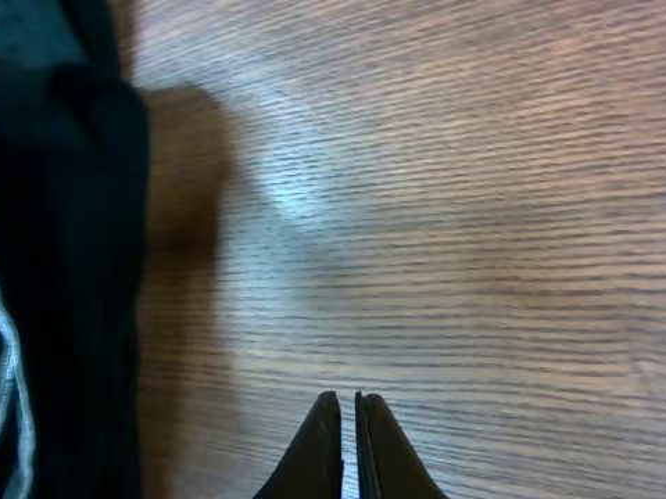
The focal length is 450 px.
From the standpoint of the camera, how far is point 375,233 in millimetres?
137

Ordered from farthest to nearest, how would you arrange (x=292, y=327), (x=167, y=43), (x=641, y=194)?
(x=167, y=43) → (x=292, y=327) → (x=641, y=194)

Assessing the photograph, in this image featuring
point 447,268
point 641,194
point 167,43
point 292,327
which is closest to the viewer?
point 641,194

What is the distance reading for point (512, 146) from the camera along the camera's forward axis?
117 mm

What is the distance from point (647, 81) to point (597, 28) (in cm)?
1.8

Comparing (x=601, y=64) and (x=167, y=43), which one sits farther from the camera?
(x=167, y=43)

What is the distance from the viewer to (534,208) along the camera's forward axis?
11.5 centimetres

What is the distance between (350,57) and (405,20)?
0.065 feet

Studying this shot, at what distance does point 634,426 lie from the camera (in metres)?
0.106

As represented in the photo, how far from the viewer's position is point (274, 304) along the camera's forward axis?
15.6 centimetres

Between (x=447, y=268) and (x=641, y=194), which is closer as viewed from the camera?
(x=641, y=194)

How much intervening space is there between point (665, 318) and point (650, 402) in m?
0.021

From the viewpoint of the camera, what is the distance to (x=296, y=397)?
154 mm

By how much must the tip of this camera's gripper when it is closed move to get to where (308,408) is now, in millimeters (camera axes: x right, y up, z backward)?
(-13, -19, -56)

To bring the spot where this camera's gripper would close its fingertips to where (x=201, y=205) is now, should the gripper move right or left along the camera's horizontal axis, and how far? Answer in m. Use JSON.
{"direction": "left", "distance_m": 0.054}

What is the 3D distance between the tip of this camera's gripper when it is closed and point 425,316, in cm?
4.5

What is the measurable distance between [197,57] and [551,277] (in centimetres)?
14.3

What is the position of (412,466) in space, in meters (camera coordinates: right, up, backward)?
(0.011, -0.030, -0.062)

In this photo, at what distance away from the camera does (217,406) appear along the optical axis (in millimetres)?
171

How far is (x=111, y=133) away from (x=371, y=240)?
0.381ft

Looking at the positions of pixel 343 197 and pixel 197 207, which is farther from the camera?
pixel 197 207

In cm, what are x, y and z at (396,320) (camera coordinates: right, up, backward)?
(1.9, -2.2, -13.5)

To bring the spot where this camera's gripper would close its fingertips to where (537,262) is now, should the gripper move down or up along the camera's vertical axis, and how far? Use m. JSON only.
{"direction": "up", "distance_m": 0.031}

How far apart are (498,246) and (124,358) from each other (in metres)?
0.150

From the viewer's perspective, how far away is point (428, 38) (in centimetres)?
12.7

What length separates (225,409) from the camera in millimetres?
169

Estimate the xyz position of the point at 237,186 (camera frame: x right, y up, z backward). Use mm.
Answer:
(-33, 22, -161)
